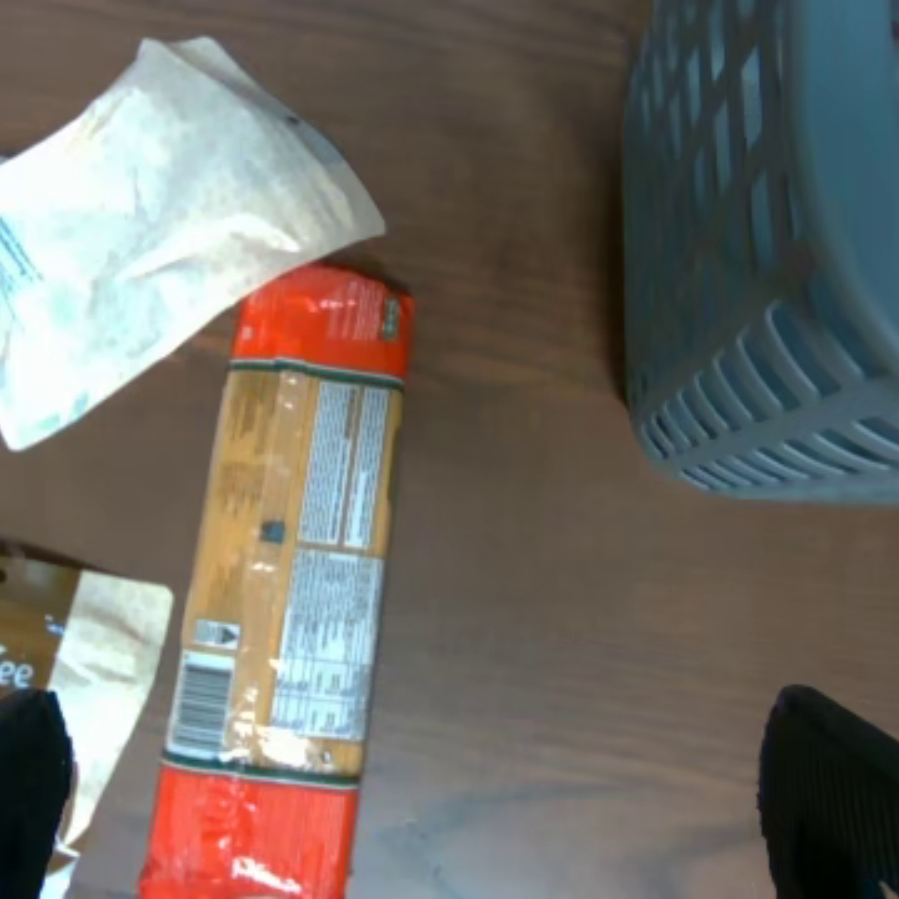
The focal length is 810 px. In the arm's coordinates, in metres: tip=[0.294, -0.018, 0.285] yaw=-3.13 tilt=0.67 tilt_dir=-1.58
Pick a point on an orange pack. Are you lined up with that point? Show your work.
Orange pack: at (253, 822)
Going straight down, the gripper lands at: (371, 654)
Error right in the image ≈ -0.049 m
Error up in the image ≈ -0.070 m
Image right, in the arm's axes = (cos(yaw), sin(yaw)) = (cos(-3.13), sin(-3.13)) = (-1.000, -0.012)
Image up, in the arm's axes = (-sin(yaw), cos(yaw)) = (0.012, -1.000)
Move = error right · image right + error up · image up = -0.049 · (-1.000, -0.012) + (-0.070) · (0.012, -1.000) = (0.048, 0.071) m
New position = tip + move = (0.294, -0.018) + (0.048, 0.071) = (0.342, 0.053) m
Distance to move = √(0.048² + 0.071²) = 0.086 m
Lined up (within 0.02 m)? 0.086 ≥ 0.02, so no
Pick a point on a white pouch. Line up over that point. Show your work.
White pouch: at (103, 238)
Going straight down, the gripper lands at: (371, 654)
Error right in the image ≈ -0.131 m
Error up in the image ≈ 0.189 m
Image right, in the arm's axes = (cos(yaw), sin(yaw)) = (cos(-3.13), sin(-3.13)) = (-1.000, -0.012)
Image up, in the arm's axes = (-sin(yaw), cos(yaw)) = (0.012, -1.000)
Move = error right · image right + error up · image up = -0.131 · (-1.000, -0.012) + 0.189 · (0.012, -1.000) = (0.133, -0.187) m
New position = tip + move = (0.294, -0.018) + (0.133, -0.187) = (0.427, -0.205) m
Distance to move = √(0.133² + (-0.187)²) = 0.229 m
Lined up before the move (within 0.02 m)? 0.229 ≥ 0.02, so no
